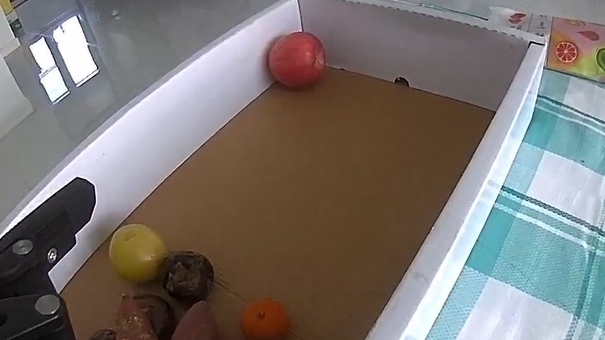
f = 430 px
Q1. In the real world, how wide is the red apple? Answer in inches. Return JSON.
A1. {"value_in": 2.8}

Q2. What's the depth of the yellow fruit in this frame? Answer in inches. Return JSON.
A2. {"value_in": 12.4}

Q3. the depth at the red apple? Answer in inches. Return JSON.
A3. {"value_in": 18.1}

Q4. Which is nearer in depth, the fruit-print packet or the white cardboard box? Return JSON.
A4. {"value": "white cardboard box"}

